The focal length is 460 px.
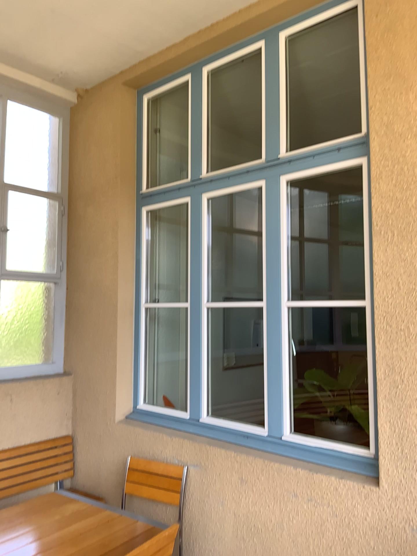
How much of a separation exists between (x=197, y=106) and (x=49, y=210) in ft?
5.41

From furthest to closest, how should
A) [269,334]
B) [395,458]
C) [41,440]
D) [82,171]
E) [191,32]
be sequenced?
[82,171]
[41,440]
[191,32]
[269,334]
[395,458]

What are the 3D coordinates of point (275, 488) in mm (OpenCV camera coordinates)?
(359, 1142, 2445)

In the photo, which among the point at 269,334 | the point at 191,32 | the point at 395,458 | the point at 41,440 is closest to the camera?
the point at 395,458

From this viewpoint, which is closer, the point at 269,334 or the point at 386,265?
the point at 386,265

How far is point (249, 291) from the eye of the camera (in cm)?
490

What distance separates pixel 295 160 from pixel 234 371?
2.55 meters

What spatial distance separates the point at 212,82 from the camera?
3.67 m

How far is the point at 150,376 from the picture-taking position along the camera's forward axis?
12.2 feet

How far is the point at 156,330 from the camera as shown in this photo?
3.74 meters

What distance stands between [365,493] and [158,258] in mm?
2319

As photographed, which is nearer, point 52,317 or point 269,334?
point 269,334

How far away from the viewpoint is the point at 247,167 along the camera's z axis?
2.86 metres

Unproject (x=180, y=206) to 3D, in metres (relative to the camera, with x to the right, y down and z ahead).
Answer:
(-0.22, -0.53, 3.77)

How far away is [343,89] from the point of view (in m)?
3.68

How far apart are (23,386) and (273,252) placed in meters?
2.10

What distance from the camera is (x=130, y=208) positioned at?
3422mm

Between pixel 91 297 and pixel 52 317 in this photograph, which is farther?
pixel 52 317

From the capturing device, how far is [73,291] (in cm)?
375

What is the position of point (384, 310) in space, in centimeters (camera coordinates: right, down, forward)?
(81, 18, 211)

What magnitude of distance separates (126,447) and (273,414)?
3.79ft

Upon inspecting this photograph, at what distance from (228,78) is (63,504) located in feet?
10.1

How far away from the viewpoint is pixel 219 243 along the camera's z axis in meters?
4.55
